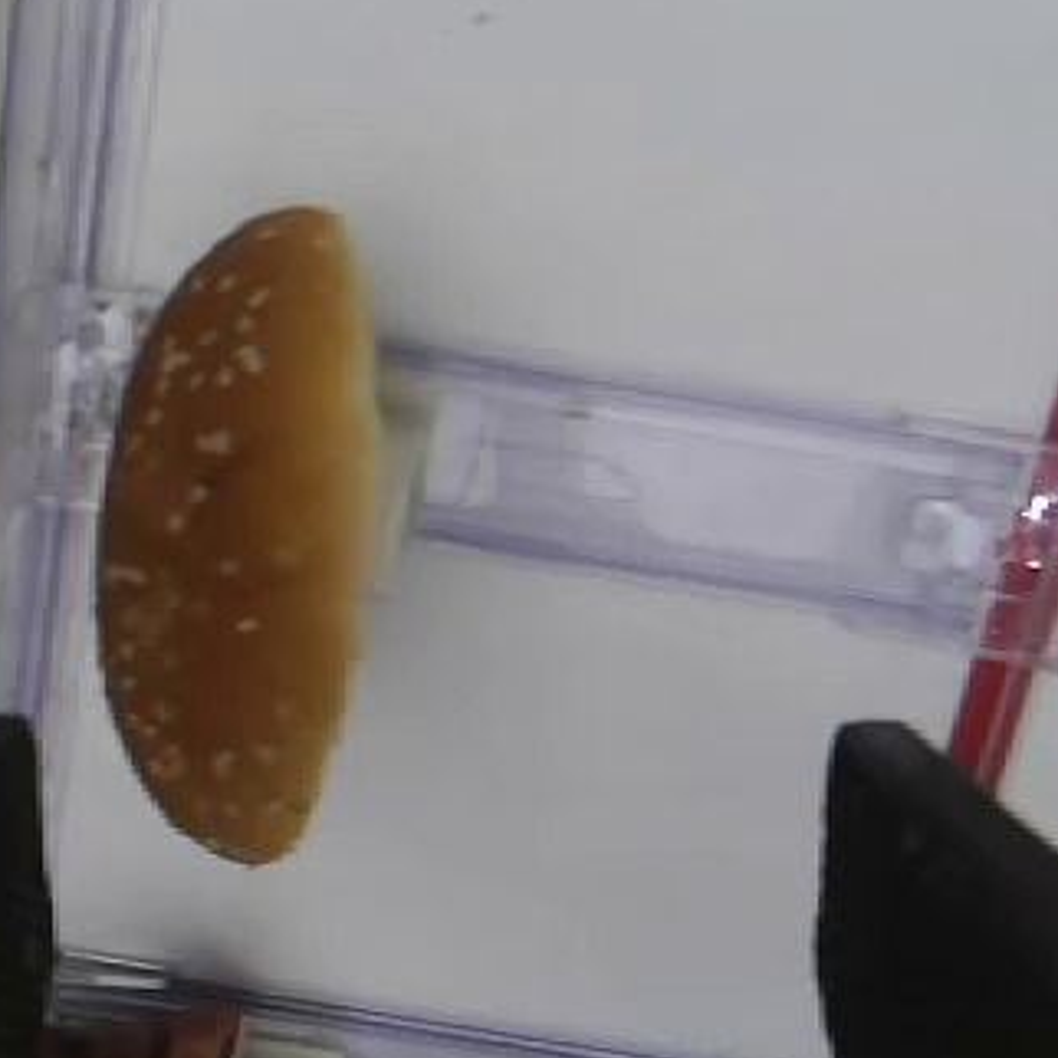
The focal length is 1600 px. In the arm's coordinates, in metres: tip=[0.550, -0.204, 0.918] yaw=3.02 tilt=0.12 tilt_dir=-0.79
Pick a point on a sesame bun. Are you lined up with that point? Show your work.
Sesame bun: pixel (241, 484)
Going straight down, the gripper lands at: (513, 333)
Gap right in the picture ≈ -0.028 m
Gap up in the picture ≈ 0.002 m
Picture right, in the arm's axes = (cos(yaw), sin(yaw)) = (cos(3.02), sin(3.02)) = (-0.993, 0.121)
Picture up, in the arm's axes = (-sin(yaw), cos(yaw)) = (-0.121, -0.993)
Move = gap right * picture right + gap up * picture up = -0.028 * (-0.993, 0.121) + 0.002 * (-0.121, -0.993) = (0.028, -0.005) m
Goal = tip + move = (0.550, -0.204) + (0.028, -0.005) = (0.578, -0.209) m
Distance to move = sqrt(0.028^2 + (-0.005)^2) = 0.028 m
Lined up (within 0.02 m)? 0.028 >= 0.02, so no
